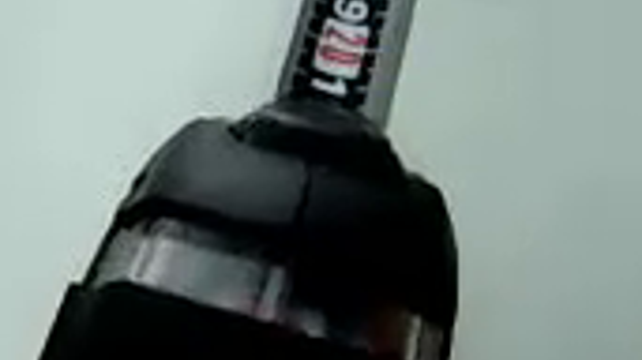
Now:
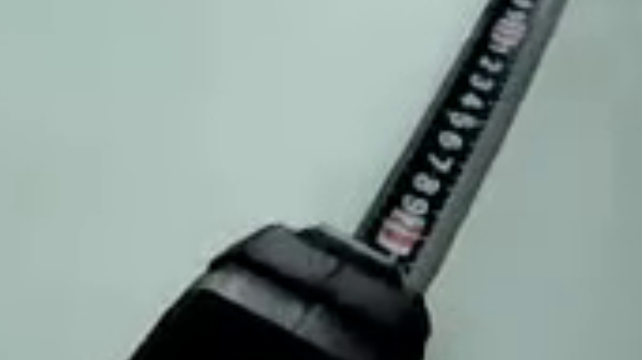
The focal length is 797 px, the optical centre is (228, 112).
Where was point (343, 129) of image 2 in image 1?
out of view
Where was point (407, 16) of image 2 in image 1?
out of view
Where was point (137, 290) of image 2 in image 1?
[23, 194]
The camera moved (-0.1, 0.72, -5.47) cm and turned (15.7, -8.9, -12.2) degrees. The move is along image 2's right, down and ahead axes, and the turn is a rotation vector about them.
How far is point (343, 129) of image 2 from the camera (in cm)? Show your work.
Same point in image 1: out of view, so can't triangulate
Estimated depth ≈ 26.6 cm
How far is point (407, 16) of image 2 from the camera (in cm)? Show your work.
Same point in image 1: out of view, so can't triangulate
Estimated depth ≈ 30.4 cm
